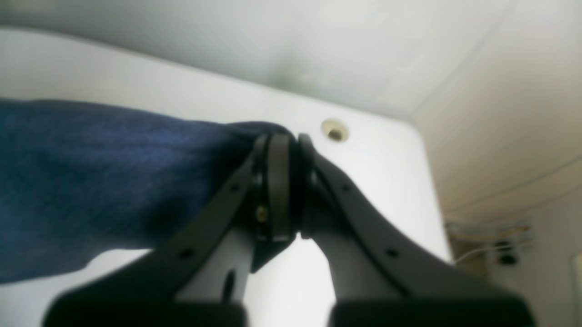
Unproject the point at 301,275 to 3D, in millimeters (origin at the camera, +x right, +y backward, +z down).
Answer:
(15, -369, 166)

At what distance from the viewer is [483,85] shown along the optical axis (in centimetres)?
54.7

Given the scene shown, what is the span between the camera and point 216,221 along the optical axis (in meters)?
0.069

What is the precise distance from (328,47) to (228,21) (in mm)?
209

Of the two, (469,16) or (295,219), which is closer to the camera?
(295,219)

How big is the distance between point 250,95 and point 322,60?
17.9cm

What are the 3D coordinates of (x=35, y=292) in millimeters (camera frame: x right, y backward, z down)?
(-292, -278, 147)

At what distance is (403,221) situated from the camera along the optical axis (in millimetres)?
463

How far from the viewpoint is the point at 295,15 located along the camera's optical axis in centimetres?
47.3

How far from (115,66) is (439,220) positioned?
2.231 feet

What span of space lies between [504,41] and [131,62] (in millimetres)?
705

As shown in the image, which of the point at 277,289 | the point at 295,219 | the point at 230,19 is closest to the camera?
the point at 295,219

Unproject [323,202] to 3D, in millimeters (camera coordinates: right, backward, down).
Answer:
(11, -86, 13)

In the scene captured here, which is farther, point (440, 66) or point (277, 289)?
point (440, 66)

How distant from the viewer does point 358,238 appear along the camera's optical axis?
62 millimetres

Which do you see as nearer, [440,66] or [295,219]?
[295,219]

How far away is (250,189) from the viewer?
8.5cm

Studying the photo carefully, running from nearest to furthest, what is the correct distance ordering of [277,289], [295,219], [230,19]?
1. [295,219]
2. [277,289]
3. [230,19]

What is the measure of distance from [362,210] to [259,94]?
18.56 inches

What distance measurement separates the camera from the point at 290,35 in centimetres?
50.6

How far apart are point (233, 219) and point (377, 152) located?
0.495m

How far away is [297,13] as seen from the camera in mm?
471

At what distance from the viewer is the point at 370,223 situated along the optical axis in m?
0.067
